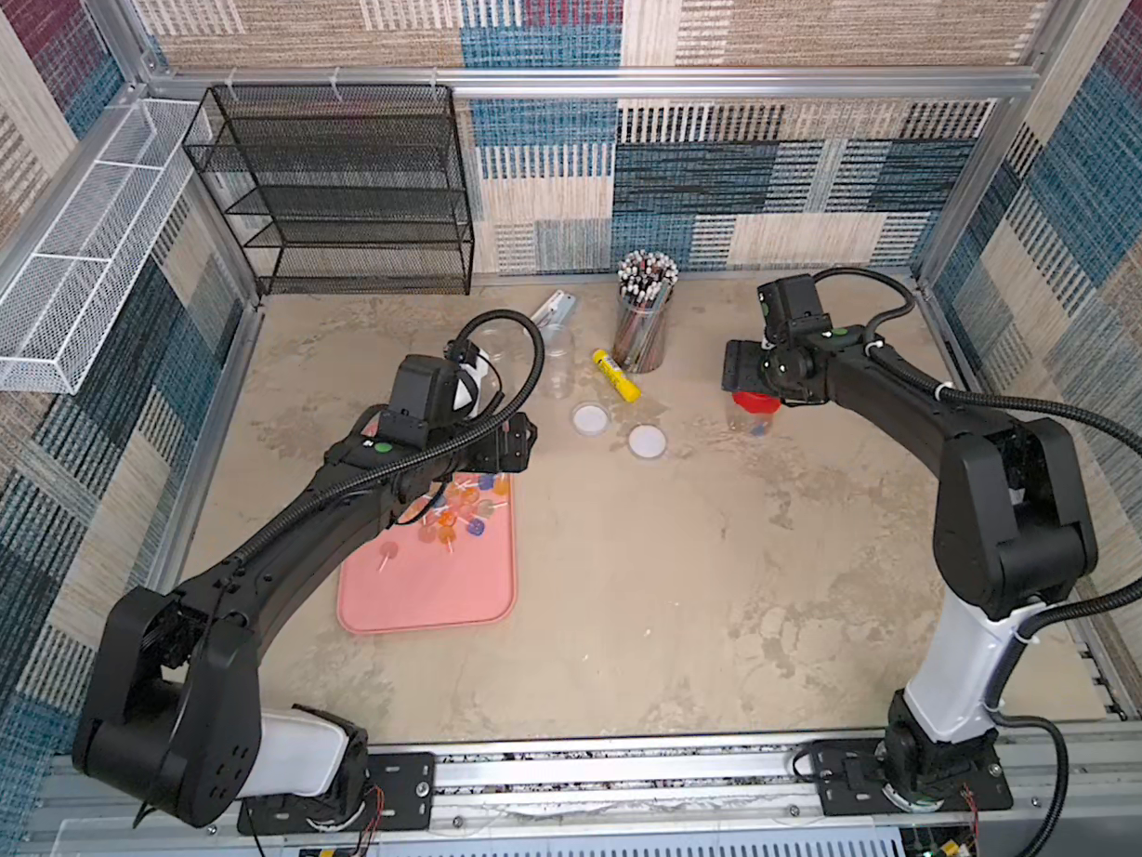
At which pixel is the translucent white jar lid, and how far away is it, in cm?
(591, 420), 104.6 cm
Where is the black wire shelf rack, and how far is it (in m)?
(326, 189), 1.126 m
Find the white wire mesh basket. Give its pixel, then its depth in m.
(40, 337), 0.712 m
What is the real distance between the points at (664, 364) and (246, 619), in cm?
76.7
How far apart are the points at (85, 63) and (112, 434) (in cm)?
45.7
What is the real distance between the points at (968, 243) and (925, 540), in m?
0.518
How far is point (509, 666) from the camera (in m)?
0.838
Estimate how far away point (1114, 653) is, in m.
0.873
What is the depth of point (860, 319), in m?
0.726
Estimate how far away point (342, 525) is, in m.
0.549
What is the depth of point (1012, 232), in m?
1.042
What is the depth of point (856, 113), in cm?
104.4
